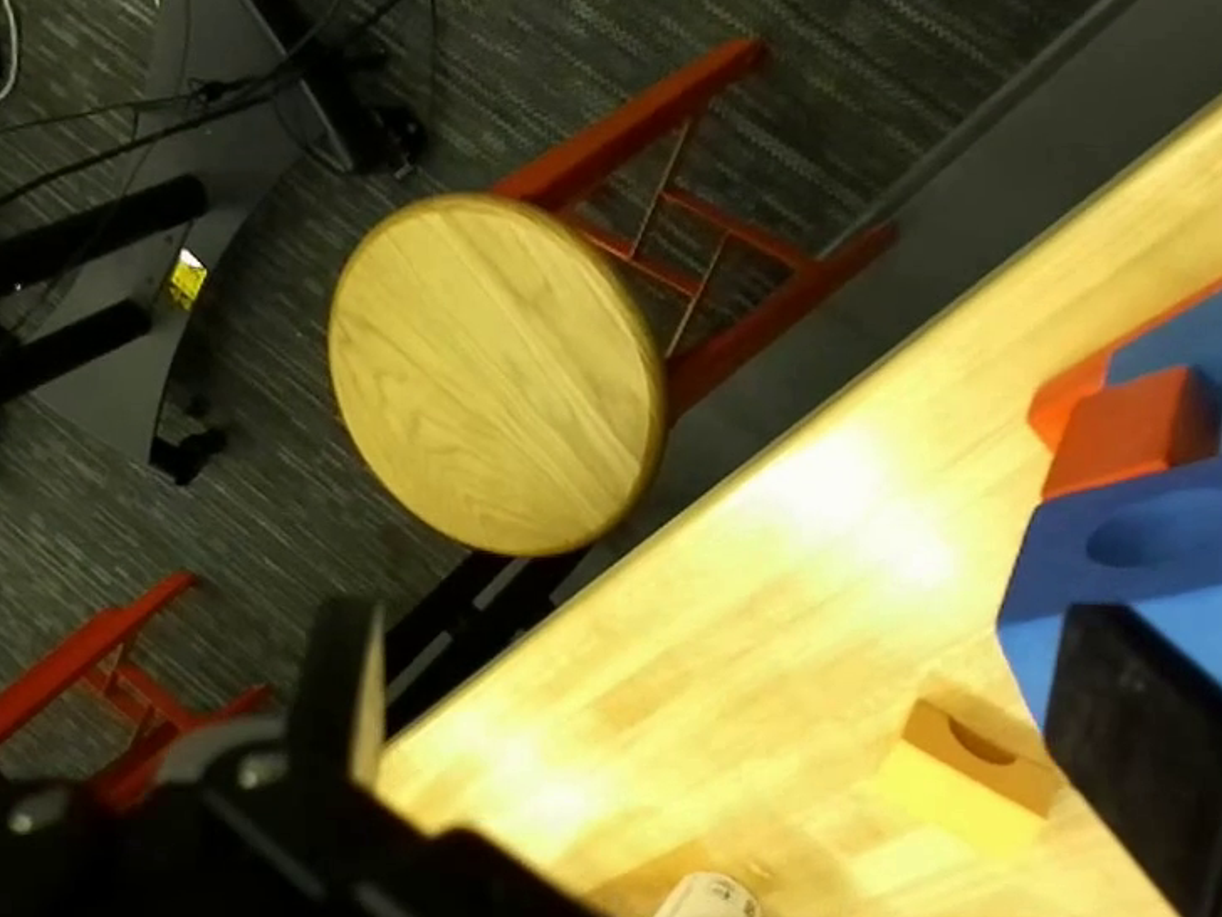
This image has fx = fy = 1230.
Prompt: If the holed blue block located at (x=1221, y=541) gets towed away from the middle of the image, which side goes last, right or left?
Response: left

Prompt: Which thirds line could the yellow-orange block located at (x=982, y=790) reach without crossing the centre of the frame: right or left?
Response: right

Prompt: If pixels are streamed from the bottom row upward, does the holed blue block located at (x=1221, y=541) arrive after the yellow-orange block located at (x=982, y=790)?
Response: yes

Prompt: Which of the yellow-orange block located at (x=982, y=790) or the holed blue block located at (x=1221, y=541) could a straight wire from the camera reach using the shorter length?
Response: the holed blue block

